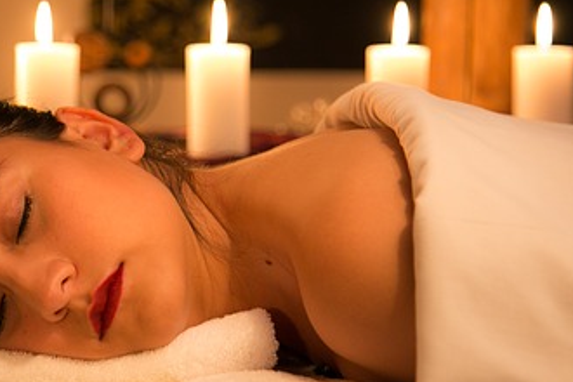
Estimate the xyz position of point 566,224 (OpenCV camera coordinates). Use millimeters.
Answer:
(199, 24, 992)

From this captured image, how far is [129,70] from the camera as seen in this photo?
2.42 metres

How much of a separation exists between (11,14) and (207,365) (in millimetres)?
1433

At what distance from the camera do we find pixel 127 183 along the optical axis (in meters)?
1.16

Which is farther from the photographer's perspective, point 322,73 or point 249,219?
point 322,73

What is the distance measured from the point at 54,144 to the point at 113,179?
2.9 inches

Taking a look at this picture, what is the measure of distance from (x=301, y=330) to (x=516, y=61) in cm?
74

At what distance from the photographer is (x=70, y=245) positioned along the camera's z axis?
1095 mm

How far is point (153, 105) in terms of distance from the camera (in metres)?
2.45

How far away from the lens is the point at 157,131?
2381mm

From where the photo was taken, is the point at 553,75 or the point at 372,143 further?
the point at 553,75

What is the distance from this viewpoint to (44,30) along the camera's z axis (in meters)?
1.78

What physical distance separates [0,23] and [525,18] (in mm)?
914

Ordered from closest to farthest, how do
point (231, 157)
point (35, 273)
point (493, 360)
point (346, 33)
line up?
point (493, 360) → point (35, 273) → point (231, 157) → point (346, 33)

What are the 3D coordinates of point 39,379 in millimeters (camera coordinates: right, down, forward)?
(-187, 143, 1033)

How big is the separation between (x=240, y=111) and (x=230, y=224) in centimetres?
52

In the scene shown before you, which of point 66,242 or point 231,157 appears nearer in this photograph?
point 66,242

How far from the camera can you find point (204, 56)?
1759 millimetres

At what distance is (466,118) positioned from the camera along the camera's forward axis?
1.09m

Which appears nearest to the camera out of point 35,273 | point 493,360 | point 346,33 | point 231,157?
point 493,360

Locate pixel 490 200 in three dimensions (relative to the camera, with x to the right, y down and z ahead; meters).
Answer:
(0.14, 0.01, 0.99)

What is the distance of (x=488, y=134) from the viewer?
1.06 metres

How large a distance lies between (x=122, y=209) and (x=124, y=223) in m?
0.01
